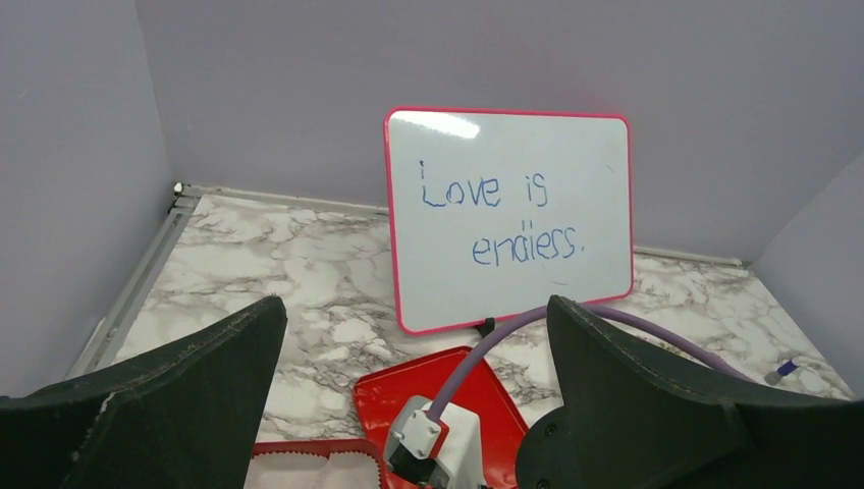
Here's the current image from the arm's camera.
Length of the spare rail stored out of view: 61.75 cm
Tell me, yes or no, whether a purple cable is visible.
Yes, it is.
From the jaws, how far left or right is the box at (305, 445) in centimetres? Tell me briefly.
Estimate: 12.5 cm to the left.
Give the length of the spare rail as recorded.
61.75 cm
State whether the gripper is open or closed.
The gripper is open.
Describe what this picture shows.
A white board with a red edge and handwriting on it stands on a marble-patterned surface, with red items and a purple cable in front of it and two dark gripper fingers at the bottom.
